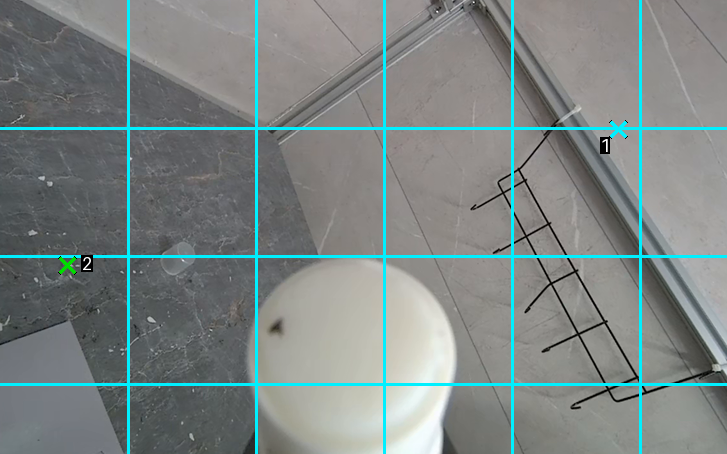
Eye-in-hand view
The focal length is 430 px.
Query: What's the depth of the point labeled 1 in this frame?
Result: 26 in
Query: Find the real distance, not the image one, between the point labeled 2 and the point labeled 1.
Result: 29 in
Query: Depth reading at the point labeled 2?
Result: 14 in
